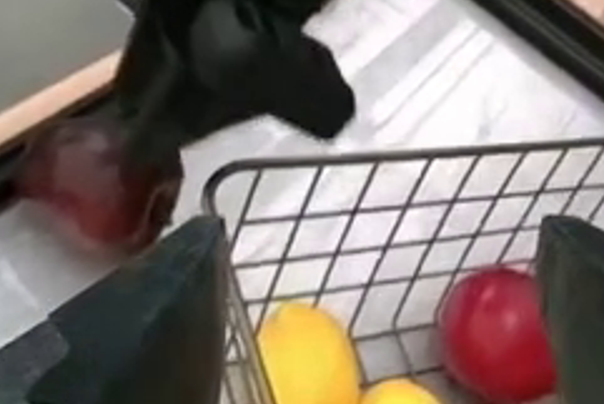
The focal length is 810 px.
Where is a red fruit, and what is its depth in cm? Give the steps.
Position in the image: (492, 329)
Opposite edges: (480, 271), (506, 401)
Apparent size = √((506 - 480)² + (401 - 271)²) = 133 px
Real size ≈ 6.5 cm
Distance = focal length · real size / apparent size = 810 · 6.5 / 133 = 39.6 cm
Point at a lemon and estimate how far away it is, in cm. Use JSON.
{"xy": [304, 342], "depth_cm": 37.5}
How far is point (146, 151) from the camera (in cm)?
37.4
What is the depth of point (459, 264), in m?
0.49
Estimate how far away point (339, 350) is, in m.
0.38
